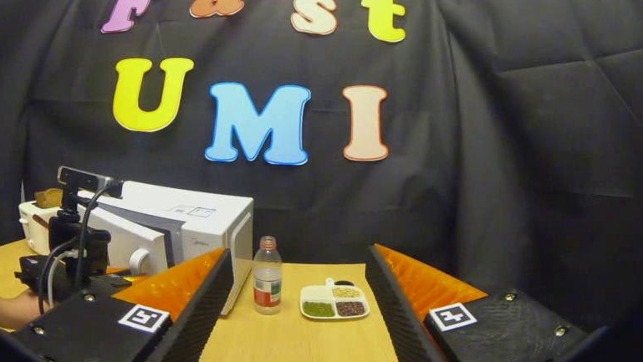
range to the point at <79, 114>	28 inches
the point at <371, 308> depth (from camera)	23 inches
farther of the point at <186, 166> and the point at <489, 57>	the point at <186, 166>
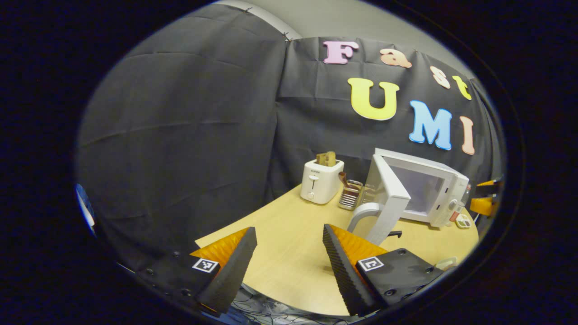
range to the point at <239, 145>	30 inches
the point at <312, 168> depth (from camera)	22 inches
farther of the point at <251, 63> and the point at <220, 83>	the point at <251, 63>
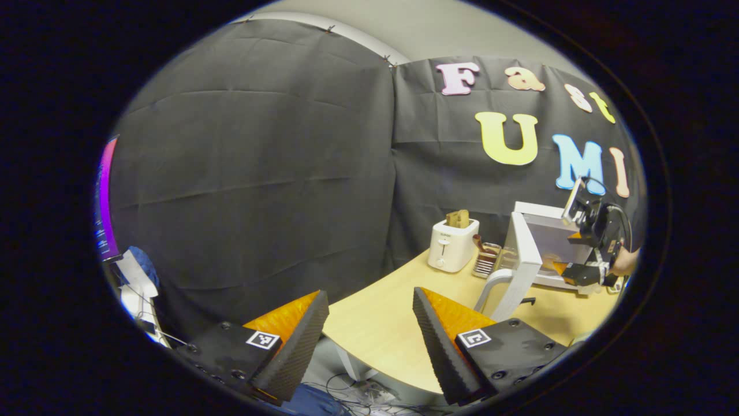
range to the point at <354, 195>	34 inches
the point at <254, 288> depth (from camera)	21 inches
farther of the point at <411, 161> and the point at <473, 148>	the point at <411, 161>
